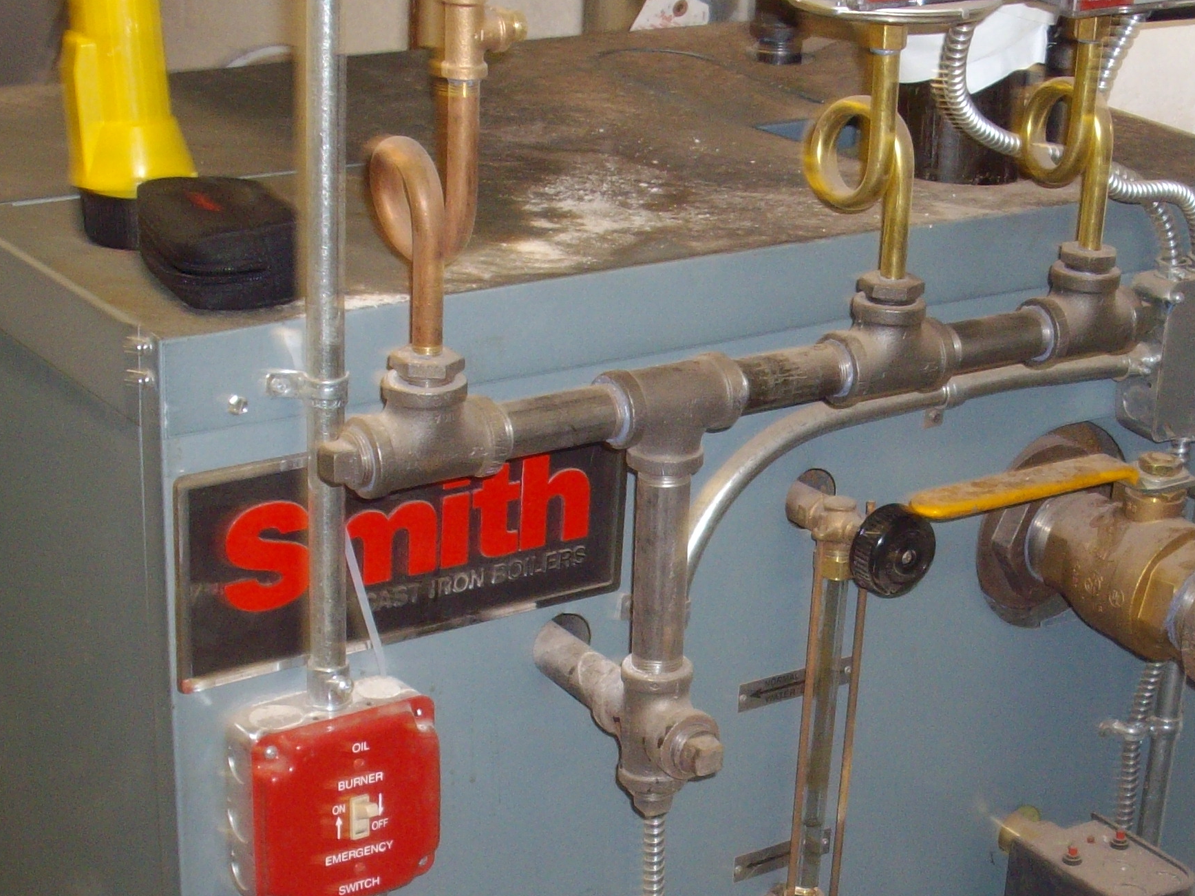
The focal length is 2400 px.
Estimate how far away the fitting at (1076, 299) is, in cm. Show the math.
Edge pixels: (1074, 240), (1074, 356)
Real size ≈ 6.4 cm
Size in the image = 356 - 240 = 116 px
Distance from the camera = focal length · real size / size in the image = 2400 · 6.4 / 116 = 132.4 cm
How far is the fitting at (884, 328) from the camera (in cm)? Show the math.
Edge pixels: (877, 270), (877, 396)
Real size ≈ 6.5 cm
Size in the image = 396 - 270 = 126 px
Distance from the camera = focal length · real size / size in the image = 2400 · 6.5 / 126 = 123.8 cm
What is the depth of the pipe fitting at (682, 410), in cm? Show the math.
Edge pixels: (623, 420), (748, 395)
Real size ≈ 6.2 cm
Size in the image = √((748 - 623)² + (420 - 395)²) = 127 px
Distance from the camera = focal length · real size / size in the image = 2400 · 6.2 / 127 = 117.2 cm
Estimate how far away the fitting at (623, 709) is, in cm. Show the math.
Edge pixels: (544, 624), (669, 808)
Real size ≈ 11.6 cm
Size in the image = √((669 - 544)² + (808 - 624)²) = 222 px
Distance from the camera = focal length · real size / size in the image = 2400 · 11.6 / 222 = 125.4 cm
